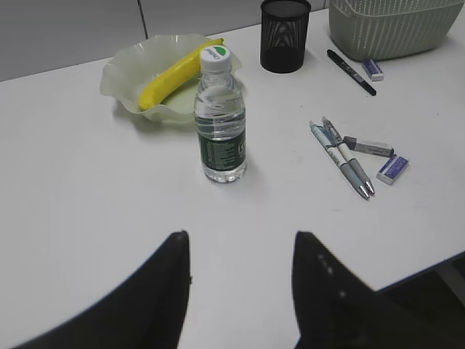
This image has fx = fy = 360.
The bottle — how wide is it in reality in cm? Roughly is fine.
about 5 centimetres

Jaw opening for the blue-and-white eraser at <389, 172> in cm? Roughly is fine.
about 2 centimetres

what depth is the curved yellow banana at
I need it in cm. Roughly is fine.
about 56 centimetres

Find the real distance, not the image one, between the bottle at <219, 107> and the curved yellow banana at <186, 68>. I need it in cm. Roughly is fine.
about 21 centimetres

